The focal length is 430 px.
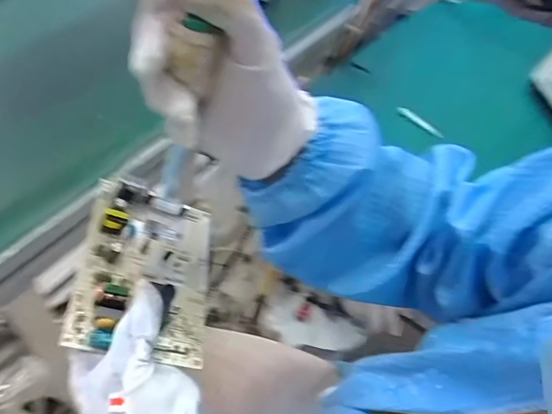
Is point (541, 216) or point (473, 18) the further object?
point (473, 18)

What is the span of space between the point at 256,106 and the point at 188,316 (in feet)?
0.574

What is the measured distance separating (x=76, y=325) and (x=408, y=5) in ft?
3.289

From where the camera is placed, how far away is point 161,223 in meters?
0.355

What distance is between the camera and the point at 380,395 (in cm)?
31.3

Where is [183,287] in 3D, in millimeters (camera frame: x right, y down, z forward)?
(-73, 64, 334)

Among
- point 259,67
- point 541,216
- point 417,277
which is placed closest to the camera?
point 259,67

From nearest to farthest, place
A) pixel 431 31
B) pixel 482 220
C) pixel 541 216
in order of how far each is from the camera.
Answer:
pixel 541 216 → pixel 482 220 → pixel 431 31

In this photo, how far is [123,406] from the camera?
0.235 m

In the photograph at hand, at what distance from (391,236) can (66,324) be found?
9.68 inches

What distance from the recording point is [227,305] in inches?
44.18

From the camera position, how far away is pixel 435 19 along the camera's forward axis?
86.9cm

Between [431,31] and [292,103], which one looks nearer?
[292,103]

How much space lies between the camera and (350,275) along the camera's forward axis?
35.7cm

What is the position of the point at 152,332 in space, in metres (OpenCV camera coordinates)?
(-0.079, 0.080, 0.265)

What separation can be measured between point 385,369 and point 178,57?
0.261 meters

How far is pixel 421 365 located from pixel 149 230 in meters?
0.222

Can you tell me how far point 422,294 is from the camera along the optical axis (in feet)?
1.204

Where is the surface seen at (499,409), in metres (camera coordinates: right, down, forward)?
(0.120, 0.111, 0.251)

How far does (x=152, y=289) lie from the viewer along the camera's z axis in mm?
290

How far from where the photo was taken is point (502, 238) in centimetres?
29.9

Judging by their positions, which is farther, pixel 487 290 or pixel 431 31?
pixel 431 31
